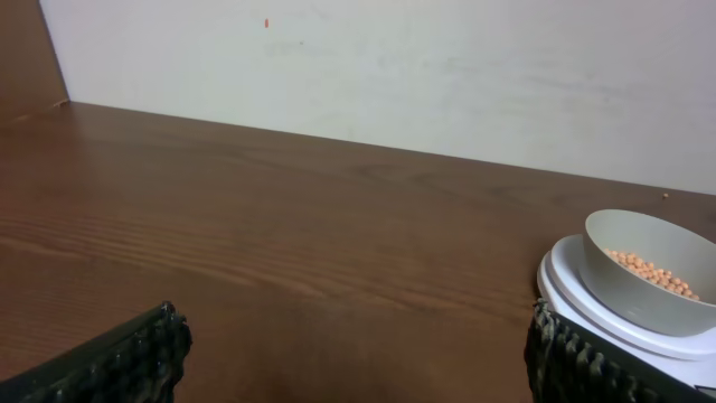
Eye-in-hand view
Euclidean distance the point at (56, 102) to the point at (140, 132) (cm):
19.0
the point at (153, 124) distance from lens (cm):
57.9
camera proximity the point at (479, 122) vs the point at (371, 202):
point at (371, 202)
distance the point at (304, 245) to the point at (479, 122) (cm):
36.5
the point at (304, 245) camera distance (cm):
37.0
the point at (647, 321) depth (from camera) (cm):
26.8
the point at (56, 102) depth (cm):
59.7
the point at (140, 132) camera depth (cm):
54.5
